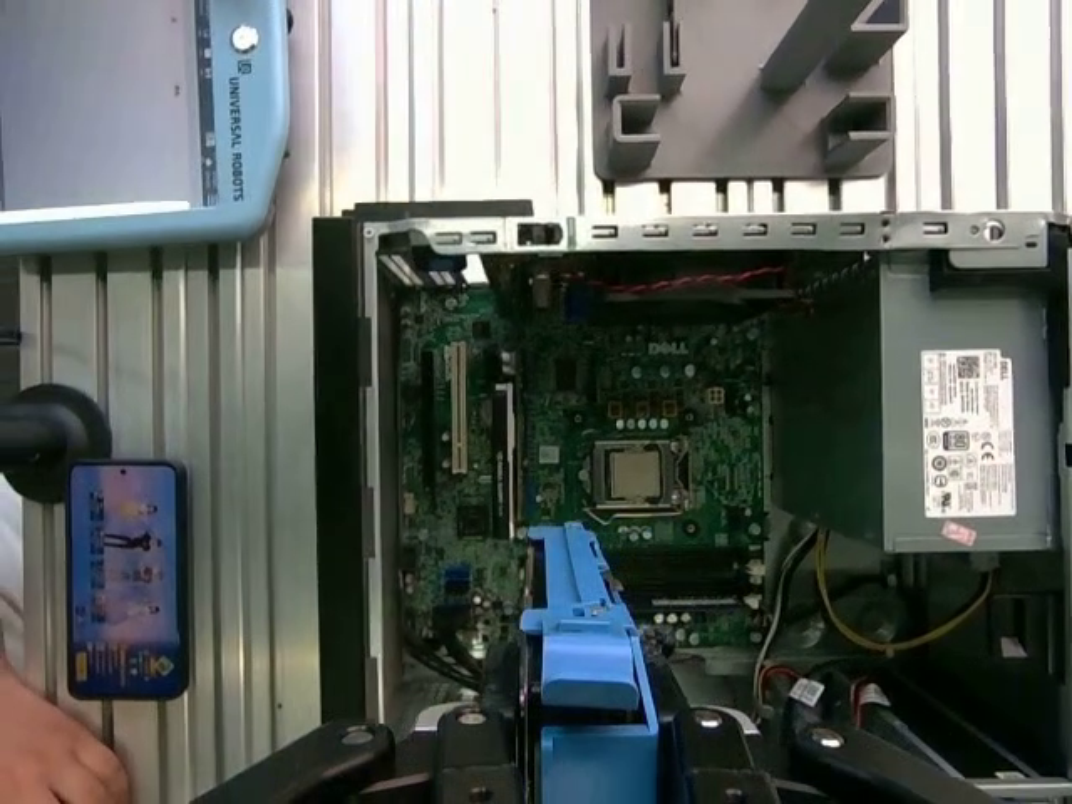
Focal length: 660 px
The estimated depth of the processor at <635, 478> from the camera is 441 mm.
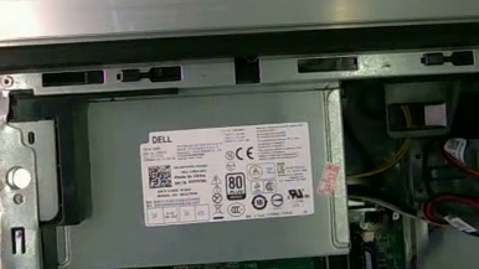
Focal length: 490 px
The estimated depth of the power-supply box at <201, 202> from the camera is 222 mm.
